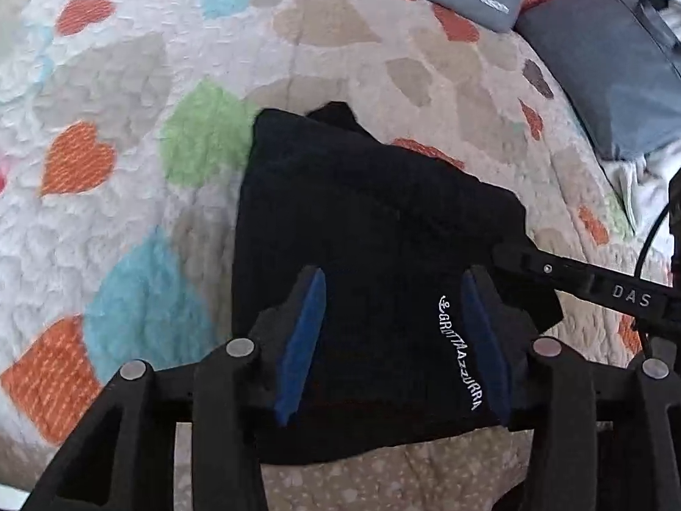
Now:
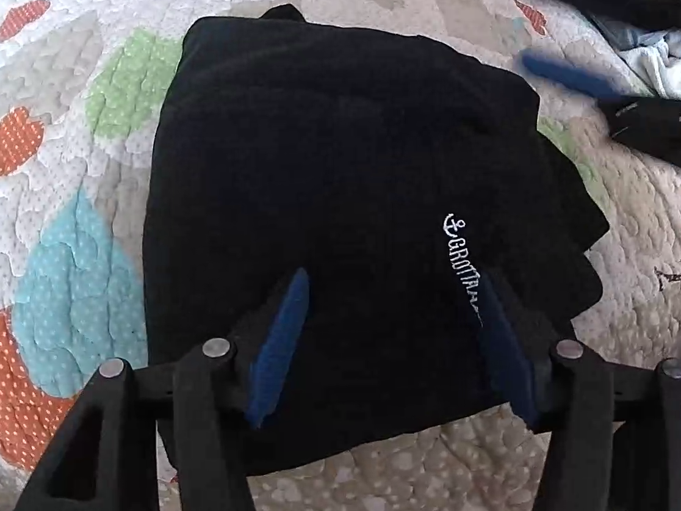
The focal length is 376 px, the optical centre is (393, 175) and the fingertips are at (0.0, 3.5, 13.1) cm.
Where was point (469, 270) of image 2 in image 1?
[453, 336]
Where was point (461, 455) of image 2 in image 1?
[415, 468]
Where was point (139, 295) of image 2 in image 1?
[208, 327]
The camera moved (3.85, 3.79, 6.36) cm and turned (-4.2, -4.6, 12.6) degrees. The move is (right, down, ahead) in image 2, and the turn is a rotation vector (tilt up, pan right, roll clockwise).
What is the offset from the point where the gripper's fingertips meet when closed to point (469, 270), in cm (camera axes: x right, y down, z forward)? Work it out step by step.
Same point in image 1: (453, 336)
Lens distortion: too large to triangulate
Depth ≈ 13.6 cm
Right of the camera ≈ 2.8 cm
Down from the camera ≈ 3.6 cm
From the fingertips = (right, down, depth) - fingertips = (2.8, 3.6, 13.6) - (0.0, 3.5, 13.1) = (2.8, 0.1, 0.5) cm
Between the fingers? maybe
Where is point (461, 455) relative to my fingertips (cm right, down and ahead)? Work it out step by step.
Same point in image 1: (415, 468)
Lens distortion: too large to triangulate
Depth ≈ 13.4 cm
Right of the camera ≈ 3.1 cm
Down from the camera ≈ 12.7 cm
From the fingertips = (right, down, depth) - fingertips = (3.1, 12.7, 13.4) - (0.0, 3.5, 13.1) = (3.1, 9.2, 0.3) cm
Between the fingers? no
